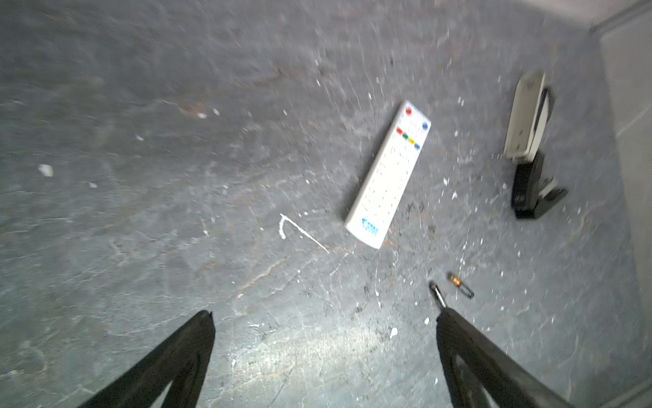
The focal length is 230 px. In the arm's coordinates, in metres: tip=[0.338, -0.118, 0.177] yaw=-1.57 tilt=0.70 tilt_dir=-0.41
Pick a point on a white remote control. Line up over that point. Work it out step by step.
White remote control: at (372, 211)
Going straight down, the gripper lands at: (274, 269)
Offset right in the image ≈ 0.107 m
Offset up in the image ≈ 0.060 m
Image right, in the arm's axes = (cos(yaw), sin(yaw)) = (cos(-1.57), sin(-1.57)) = (0.001, -1.000)
Image up, in the arm's axes = (-sin(yaw), cos(yaw)) = (1.000, 0.001)
Move = offset right × image right + offset up × image up = 0.107 × (0.001, -1.000) + 0.060 × (1.000, 0.001) = (0.060, -0.107) m
New position = tip + move = (0.338, -0.118) + (0.060, -0.107) = (0.398, -0.225) m
Length of the move = √(0.060² + (-0.107)²) = 0.123 m
Lined up to begin with (within 0.02 m)? 0.123 ≥ 0.02, so no
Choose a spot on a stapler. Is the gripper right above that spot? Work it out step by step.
Stapler: at (535, 197)
Going straight down, the gripper lands at: (274, 269)
Offset right in the image ≈ 0.398 m
Offset up in the image ≈ 0.088 m
Image right, in the arm's axes = (cos(yaw), sin(yaw)) = (cos(-1.57), sin(-1.57)) = (0.001, -1.000)
Image up, in the arm's axes = (-sin(yaw), cos(yaw)) = (1.000, 0.001)
Move = offset right × image right + offset up × image up = 0.398 × (0.001, -1.000) + 0.088 × (1.000, 0.001) = (0.088, -0.398) m
New position = tip + move = (0.338, -0.118) + (0.088, -0.398) = (0.426, -0.516) m
Length of the move = √(0.088² + (-0.398)²) = 0.408 m
Lined up (within 0.02 m)? 0.408 ≥ 0.02, so no
